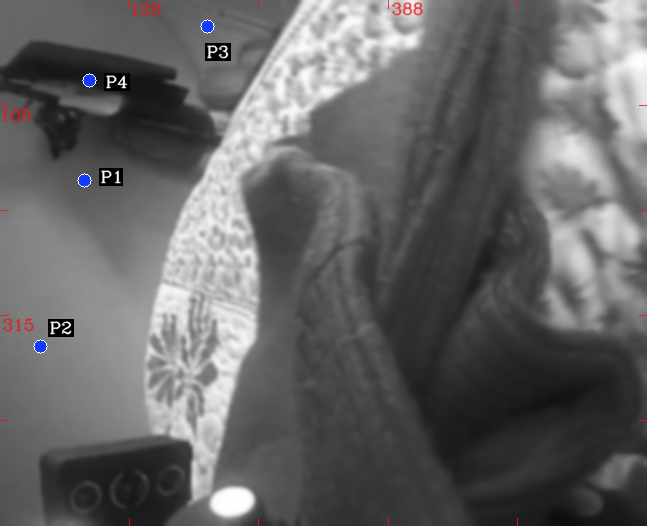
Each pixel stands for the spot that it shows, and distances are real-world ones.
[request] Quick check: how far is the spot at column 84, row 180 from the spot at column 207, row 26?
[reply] 0.99 m
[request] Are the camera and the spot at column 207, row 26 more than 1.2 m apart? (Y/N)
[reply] Y
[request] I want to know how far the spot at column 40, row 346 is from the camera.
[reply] 2.32 m
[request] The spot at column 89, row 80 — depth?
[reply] 1.98 m
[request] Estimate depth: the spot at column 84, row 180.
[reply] 2.38 m
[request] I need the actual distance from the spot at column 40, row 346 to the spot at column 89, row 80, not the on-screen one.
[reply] 1.20 m
